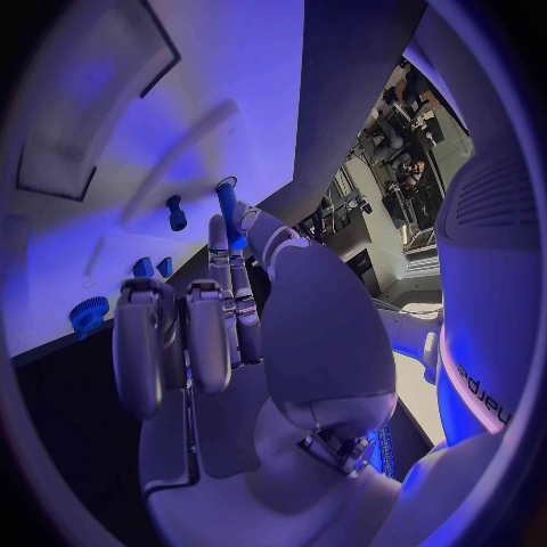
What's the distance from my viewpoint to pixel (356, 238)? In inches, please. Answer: Estimated at 52.8 in.
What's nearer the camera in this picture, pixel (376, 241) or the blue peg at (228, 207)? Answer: The blue peg at (228, 207) is closest.
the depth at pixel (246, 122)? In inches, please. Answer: Roughly 3.5 in from the viewpoint.
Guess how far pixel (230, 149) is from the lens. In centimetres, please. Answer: The depth is 10.0 cm.
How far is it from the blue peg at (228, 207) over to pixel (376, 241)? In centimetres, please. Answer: Around 341.6 cm.
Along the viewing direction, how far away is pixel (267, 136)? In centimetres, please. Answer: Roughly 11.3 cm.
